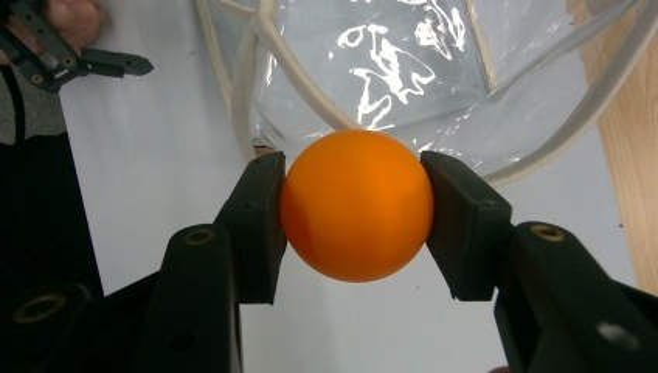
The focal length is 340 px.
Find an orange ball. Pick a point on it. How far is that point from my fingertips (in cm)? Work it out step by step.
Where the fingertips would meet: at (355, 206), depth: about 11.2 cm
Orange ball: at (354, 215), depth: about 8.6 cm
Forward = object depth - fingertip depth = 8.6 - 11.2 = -2.6 cm
Right of the fingertips: about -0.2 cm
Down from the fingertips: about 0.1 cm
Straight-line distance = sqrt(forward^2 + right^2 + down^2) = sqrt((-2.6)^2 + (-0.2)^2 + 0.1^2) = 2.6 cm
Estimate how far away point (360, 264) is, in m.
0.089
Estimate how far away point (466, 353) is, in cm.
32.0
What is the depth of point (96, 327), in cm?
6.1
